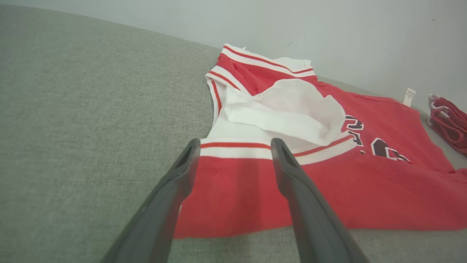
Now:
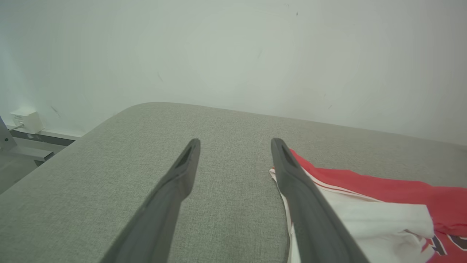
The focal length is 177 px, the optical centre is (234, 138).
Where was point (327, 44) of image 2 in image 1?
out of view
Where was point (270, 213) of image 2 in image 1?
[186, 240]
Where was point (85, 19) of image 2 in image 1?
out of view
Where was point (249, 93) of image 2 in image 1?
[183, 9]
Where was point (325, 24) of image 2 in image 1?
out of view
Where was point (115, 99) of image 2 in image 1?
out of view
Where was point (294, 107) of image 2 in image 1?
[245, 40]
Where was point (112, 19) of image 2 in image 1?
out of view
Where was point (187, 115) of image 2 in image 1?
[55, 31]
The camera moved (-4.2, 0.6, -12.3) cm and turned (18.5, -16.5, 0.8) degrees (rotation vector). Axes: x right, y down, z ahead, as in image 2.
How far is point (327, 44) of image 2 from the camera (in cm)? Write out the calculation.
In image 1: out of view, so can't triangulate
Estimated depth ≈ 51.4 cm
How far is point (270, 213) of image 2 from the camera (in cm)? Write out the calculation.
In image 1: (186, 240)
Lens distortion: small
Without the rotation = (186, 240) rotated by (-18.5, 16.5, -0.8) degrees = (235, 331)
Shift in y = 331 - 213 = 118 px
Pixels from centre = 331 - 138 = 193 px
Depth = (focal length * move down - pixels from centre * move ahead) / shift = (177 * 0.6 - 193 * (-12.3)) / 118 = (106.2 - (-2373.9)) / 118 = 2480.1 / 118 = 21.0 cm
